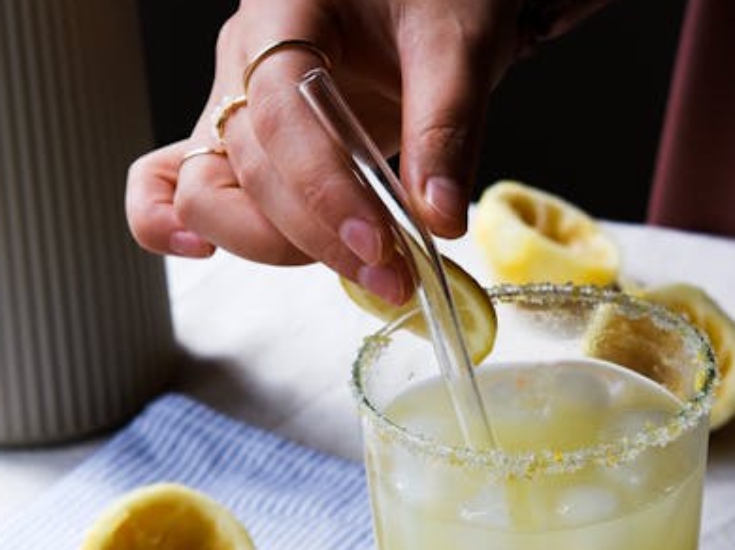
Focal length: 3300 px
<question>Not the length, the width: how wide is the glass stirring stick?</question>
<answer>0.7 centimetres.</answer>
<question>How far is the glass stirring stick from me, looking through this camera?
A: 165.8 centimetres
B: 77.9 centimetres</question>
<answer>B</answer>
